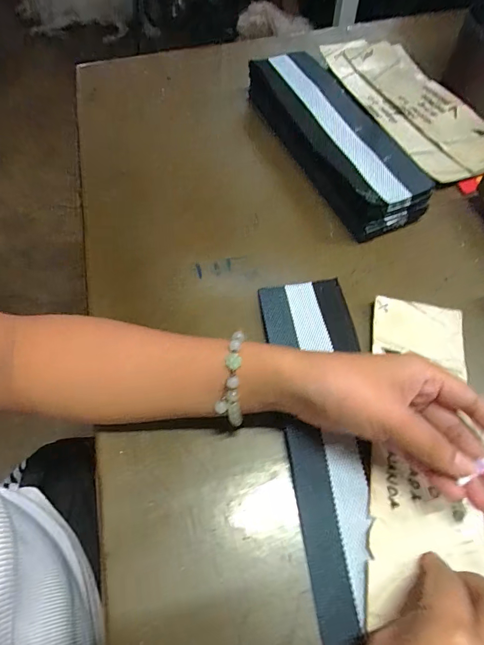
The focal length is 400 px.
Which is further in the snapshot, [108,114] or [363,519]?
[108,114]

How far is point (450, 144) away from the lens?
450mm

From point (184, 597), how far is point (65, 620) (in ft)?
0.347

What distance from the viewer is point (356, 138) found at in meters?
0.395

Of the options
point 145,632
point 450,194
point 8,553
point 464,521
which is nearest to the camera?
point 8,553

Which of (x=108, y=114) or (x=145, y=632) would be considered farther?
(x=108, y=114)

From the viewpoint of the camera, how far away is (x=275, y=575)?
253 millimetres

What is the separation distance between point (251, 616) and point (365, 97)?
0.559 metres

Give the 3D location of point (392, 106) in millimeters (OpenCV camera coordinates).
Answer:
(185, -264, 484)

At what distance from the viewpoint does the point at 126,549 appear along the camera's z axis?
26.1cm

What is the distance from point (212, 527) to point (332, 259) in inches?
9.97

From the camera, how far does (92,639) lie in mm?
310

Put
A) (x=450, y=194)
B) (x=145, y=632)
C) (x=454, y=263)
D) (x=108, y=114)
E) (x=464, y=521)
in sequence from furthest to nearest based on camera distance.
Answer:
(x=108, y=114) > (x=450, y=194) > (x=454, y=263) > (x=464, y=521) > (x=145, y=632)

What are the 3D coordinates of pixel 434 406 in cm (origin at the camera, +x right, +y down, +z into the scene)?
(12.3, 5.4, 25.4)

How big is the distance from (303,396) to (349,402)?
0.091 ft

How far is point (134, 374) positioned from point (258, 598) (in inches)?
6.35

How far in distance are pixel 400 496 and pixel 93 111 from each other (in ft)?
2.076

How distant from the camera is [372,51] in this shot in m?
0.535

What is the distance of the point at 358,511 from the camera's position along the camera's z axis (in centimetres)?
26.4

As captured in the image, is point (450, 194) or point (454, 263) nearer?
point (454, 263)

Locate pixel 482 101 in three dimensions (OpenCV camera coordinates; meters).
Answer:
(0.288, -0.265, 0.475)

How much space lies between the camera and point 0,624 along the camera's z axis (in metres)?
0.192

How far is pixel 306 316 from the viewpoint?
0.367 metres
